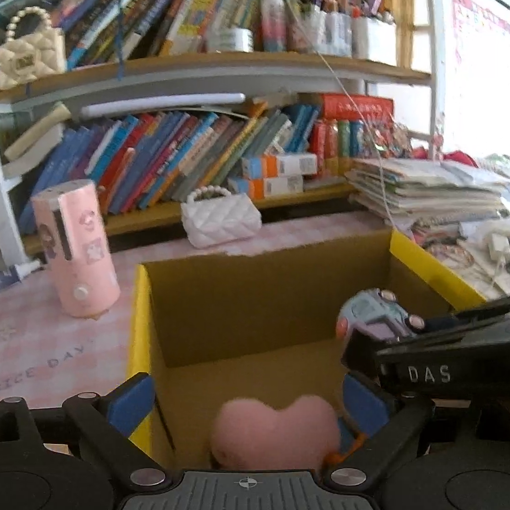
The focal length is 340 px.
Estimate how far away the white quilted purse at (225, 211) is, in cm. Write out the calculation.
True size ≈ 12.9 cm
Opposite edges: (182, 222), (254, 205)
Size in the image = √((254 - 182)² + (222 - 205)²) = 74 px
Depth = focal length · true size / size in the image = 340 · 12.9 / 74 = 59.3 cm
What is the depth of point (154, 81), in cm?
58.4
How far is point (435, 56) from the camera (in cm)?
58.3
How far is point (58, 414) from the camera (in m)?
0.083
